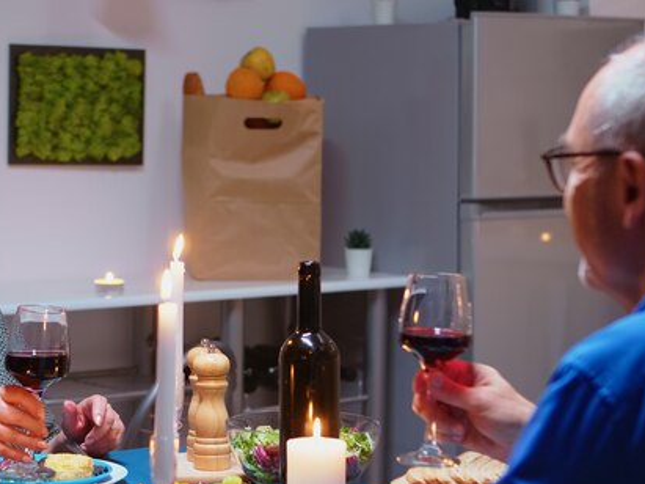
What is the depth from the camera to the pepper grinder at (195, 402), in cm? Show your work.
Edge pixels: (209, 339), (186, 452)
True size across the view ≈ 17.0 cm
Apparent size = √((209 - 186)² + (452 - 339)²) = 115 px
Focal length ≈ 1460 px
Distance from the camera = focal length · true size / apparent size = 1460 · 17.0 / 115 = 215.8 cm
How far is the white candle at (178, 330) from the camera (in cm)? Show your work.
Edge pixels: (178, 235), (177, 428)
True size across the view ≈ 23.5 cm
Apparent size = √((178 - 177)² + (428 - 235)²) = 193 px
Distance from the camera = focal length · true size / apparent size = 1460 · 23.5 / 193 = 177.8 cm
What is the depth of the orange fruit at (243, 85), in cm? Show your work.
Edge pixels: (225, 83), (265, 83)
True size across the view ≈ 10.9 cm
Apparent size = 265 - 225 = 40 px
Distance from the camera = focal length · true size / apparent size = 1460 · 10.9 / 40 = 397.9 cm
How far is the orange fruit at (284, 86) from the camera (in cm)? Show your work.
Edge pixels: (266, 80), (307, 94)
True size across the view ≈ 11.7 cm
Apparent size = √((307 - 266)² + (94 - 80)²) = 43 px
Distance from the camera = focal length · true size / apparent size = 1460 · 11.7 / 43 = 397.3 cm
